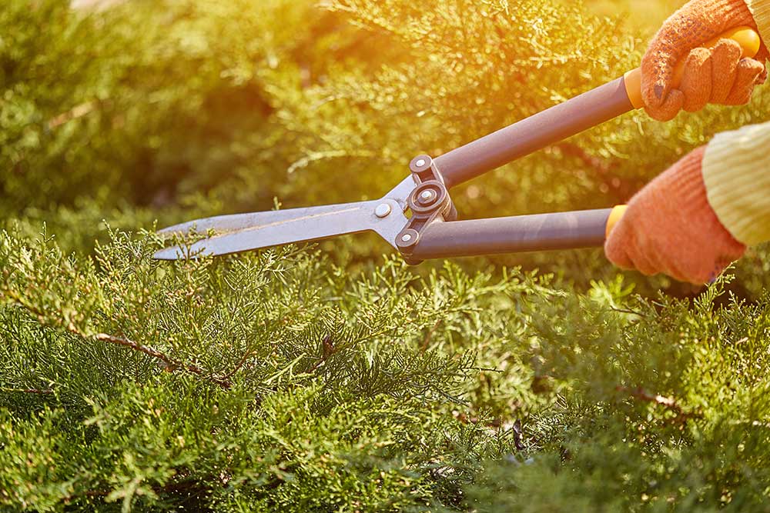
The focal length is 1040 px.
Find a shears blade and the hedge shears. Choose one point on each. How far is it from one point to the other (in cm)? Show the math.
Shears blade: pixel (292, 225), depth: about 101.3 cm
Hedge shears: pixel (436, 202), depth: about 96.4 cm
Offset in the image plane: about 13.9 cm
Depth offset = 101.3 - 96.4 = 4.9 cm
Straight-line distance = sqrt(offset in the image plane^2 + depth offset^2) = sqrt(13.9^2 + 4.9^2) = 14.7 cm
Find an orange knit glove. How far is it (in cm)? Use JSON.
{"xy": [674, 228], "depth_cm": 81.6}
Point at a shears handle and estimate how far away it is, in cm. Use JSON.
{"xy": [558, 121], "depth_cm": 97.2}
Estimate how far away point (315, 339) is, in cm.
103.0
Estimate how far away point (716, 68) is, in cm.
95.9
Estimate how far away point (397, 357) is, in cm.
103.6
